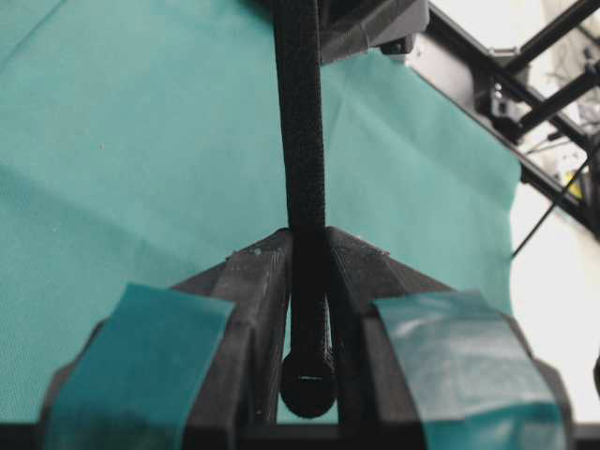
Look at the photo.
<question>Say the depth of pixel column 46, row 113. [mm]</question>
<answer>370 mm</answer>
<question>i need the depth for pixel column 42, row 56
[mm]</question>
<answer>392 mm</answer>
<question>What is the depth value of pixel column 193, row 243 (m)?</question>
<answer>0.381 m</answer>
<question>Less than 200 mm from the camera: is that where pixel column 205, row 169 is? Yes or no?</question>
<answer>no</answer>
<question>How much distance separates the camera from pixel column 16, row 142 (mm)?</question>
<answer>347 mm</answer>
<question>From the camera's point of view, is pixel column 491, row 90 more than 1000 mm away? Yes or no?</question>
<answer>no</answer>
